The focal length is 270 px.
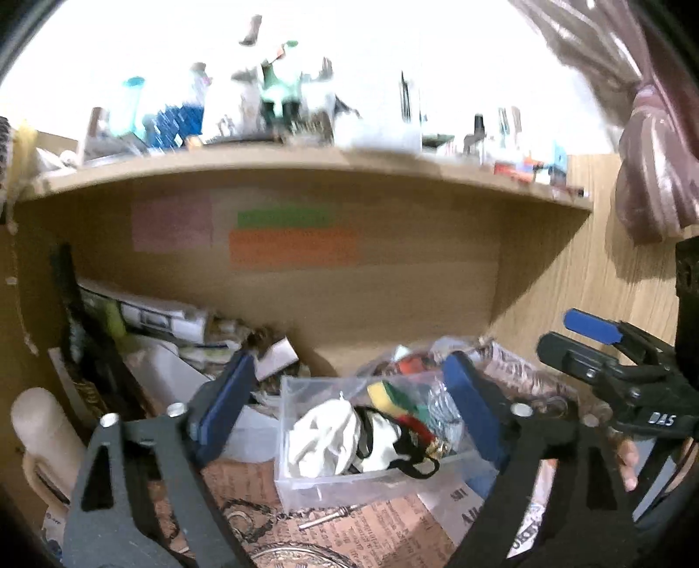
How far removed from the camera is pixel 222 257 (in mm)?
381

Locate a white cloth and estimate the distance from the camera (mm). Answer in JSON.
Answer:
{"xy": [326, 437], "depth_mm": 240}

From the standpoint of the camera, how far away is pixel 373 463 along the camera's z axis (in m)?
0.243

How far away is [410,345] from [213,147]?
0.475 meters

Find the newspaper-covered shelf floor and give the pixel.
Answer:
(371,529)

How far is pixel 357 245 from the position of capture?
0.432m

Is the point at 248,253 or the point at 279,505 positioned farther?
the point at 248,253

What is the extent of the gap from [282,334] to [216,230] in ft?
0.621

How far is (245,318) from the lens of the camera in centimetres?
41.6

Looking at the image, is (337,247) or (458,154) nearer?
(458,154)

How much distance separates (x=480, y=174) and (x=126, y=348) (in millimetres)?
417

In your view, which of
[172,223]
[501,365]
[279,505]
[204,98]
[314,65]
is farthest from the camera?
[501,365]

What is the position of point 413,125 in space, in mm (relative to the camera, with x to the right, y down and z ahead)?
(47, -116, 169)

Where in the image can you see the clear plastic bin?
[306, 481]

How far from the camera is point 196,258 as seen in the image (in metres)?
0.369

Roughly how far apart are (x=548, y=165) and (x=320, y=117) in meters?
0.357

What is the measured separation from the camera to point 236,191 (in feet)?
1.176

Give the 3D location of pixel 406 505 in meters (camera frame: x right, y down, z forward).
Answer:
(0.062, 0.246, 0.215)

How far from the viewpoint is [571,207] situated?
319mm

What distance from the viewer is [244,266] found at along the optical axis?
39.5 cm
